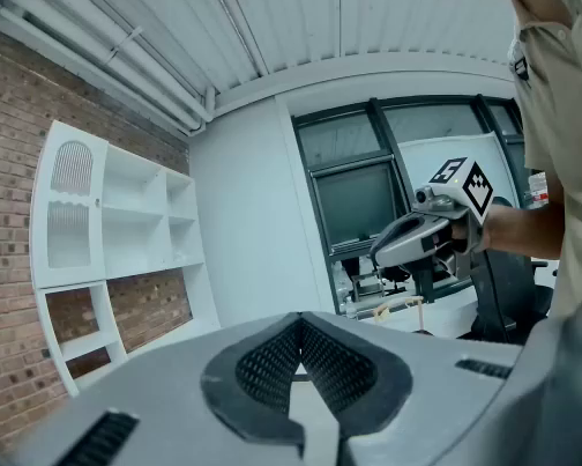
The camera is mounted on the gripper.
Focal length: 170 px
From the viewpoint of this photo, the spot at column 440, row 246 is 182mm away.
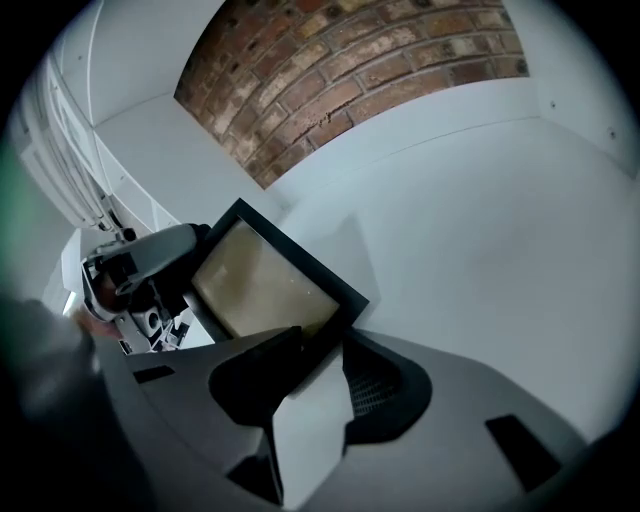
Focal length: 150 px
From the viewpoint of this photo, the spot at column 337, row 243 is 204mm away.
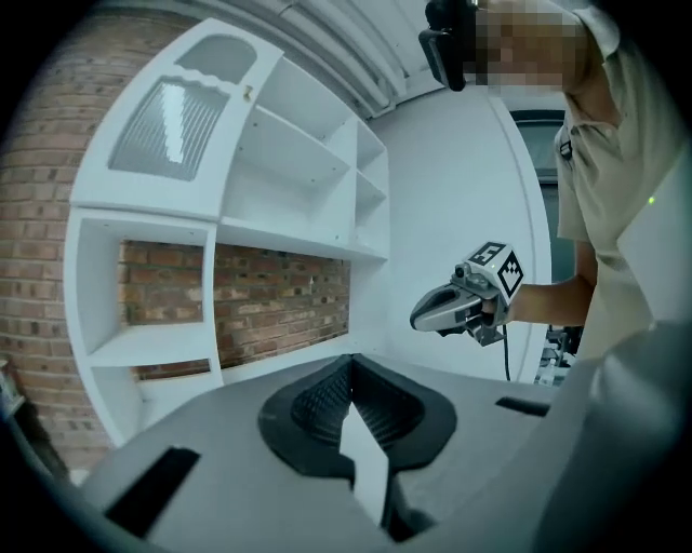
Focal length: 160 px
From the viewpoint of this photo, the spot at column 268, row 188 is 568mm away.
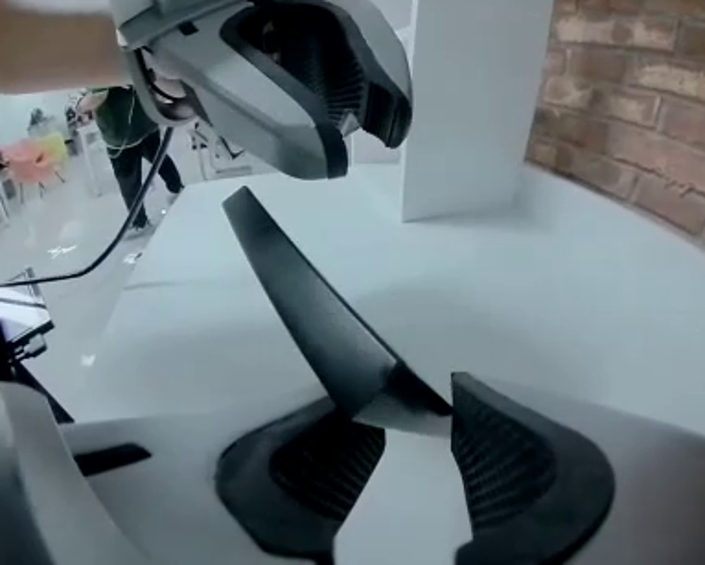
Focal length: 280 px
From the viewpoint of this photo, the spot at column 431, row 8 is 220mm away.
